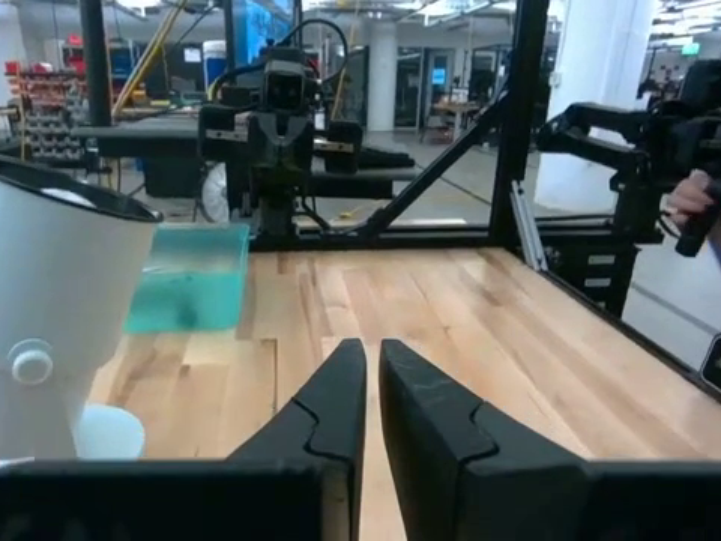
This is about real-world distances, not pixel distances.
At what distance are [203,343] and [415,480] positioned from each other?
13.30 inches

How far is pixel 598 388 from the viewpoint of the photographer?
1.169 ft

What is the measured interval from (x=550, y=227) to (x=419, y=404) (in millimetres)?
672

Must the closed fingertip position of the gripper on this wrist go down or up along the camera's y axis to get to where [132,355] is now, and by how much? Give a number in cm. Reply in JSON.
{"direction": "down", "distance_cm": 4.6}

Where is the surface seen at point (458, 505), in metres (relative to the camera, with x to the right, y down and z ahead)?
(0.012, 0.029, 0.060)

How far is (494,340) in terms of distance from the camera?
40.7 centimetres

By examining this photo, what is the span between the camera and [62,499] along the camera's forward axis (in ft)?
0.108

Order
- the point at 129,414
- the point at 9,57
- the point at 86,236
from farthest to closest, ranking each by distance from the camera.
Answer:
the point at 9,57 > the point at 129,414 > the point at 86,236

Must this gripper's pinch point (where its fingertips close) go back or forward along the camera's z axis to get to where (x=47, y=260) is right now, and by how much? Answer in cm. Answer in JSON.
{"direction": "forward", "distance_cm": 7.9}

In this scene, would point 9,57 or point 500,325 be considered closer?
point 500,325

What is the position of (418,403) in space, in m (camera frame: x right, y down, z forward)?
(0.009, 0.020, 0.074)

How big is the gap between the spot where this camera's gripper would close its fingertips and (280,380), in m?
0.249

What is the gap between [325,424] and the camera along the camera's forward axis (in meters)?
0.065

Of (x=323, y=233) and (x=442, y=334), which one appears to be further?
(x=323, y=233)

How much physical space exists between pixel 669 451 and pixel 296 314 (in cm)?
28.3

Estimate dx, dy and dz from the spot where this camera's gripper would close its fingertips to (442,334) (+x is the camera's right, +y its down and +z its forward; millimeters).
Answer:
(65, 33, 302)

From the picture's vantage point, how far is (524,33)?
1.996ft

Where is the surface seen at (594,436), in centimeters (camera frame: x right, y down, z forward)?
(14.6, 10.4, 31.2)

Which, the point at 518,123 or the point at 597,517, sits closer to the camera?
the point at 597,517

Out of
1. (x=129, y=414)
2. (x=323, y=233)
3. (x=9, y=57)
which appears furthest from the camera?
(x=9, y=57)

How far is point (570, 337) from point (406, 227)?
28.5 centimetres

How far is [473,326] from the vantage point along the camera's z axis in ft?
1.398

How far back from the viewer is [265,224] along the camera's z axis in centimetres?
61.5

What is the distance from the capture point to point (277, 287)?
0.478 meters

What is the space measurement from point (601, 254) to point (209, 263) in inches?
20.69

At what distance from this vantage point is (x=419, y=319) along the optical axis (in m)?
0.432

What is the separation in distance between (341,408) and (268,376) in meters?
0.291
